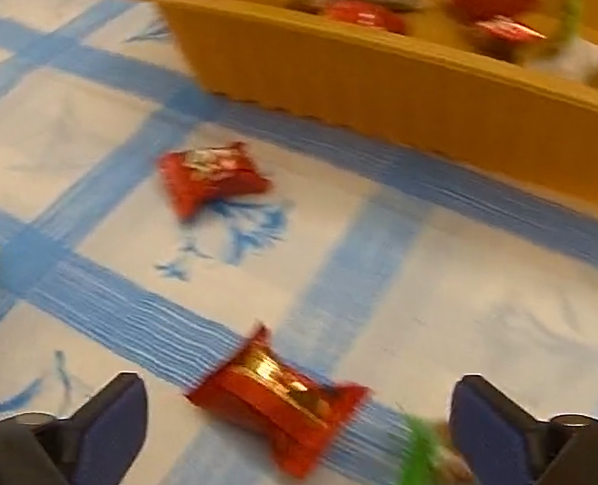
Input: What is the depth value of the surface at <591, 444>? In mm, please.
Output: 85 mm, roughly.
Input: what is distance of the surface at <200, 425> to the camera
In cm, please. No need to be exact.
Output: About 20 cm from the camera.
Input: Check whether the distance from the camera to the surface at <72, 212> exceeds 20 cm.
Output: Yes
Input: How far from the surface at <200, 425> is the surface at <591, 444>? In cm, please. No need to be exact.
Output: I'd say 14 cm.
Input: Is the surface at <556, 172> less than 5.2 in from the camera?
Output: No
